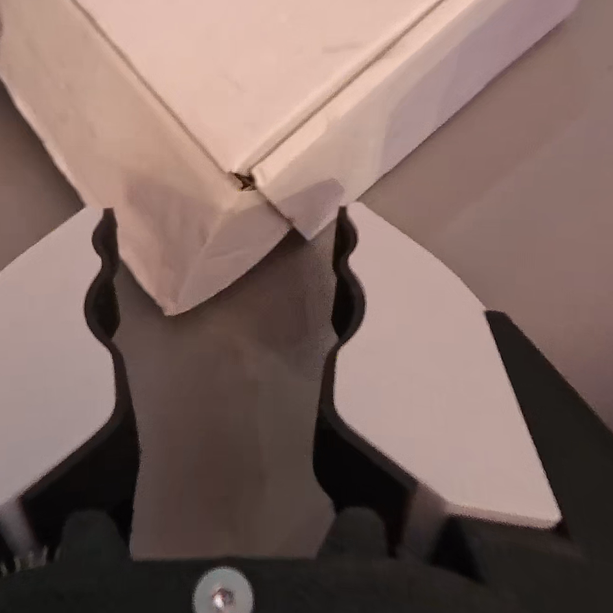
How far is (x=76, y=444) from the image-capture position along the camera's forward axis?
6.8cm

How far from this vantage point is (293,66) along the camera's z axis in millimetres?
119

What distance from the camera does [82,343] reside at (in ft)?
0.270

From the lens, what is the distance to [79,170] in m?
0.165

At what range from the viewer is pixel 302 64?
119 millimetres

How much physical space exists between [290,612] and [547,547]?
0.031 metres

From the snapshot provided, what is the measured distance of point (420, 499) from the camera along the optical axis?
0.070 m

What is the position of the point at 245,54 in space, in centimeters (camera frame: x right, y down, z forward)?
(-1.6, -6.3, 12.1)

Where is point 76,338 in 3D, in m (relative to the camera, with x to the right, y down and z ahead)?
(-0.039, 0.005, 0.083)

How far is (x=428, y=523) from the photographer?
70mm

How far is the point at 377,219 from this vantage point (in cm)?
12.0

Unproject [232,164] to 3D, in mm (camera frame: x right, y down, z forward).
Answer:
(-18, -34, 118)

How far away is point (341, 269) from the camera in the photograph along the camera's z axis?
106 mm
